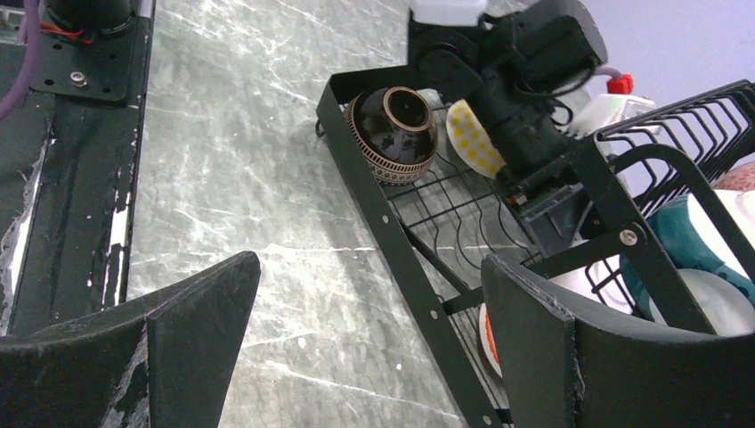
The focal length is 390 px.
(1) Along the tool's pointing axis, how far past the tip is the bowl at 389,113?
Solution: 22.7 centimetres
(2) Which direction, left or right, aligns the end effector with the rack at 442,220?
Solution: right
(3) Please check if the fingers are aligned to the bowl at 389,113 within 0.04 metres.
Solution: nope
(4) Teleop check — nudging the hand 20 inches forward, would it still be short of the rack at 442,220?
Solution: nope
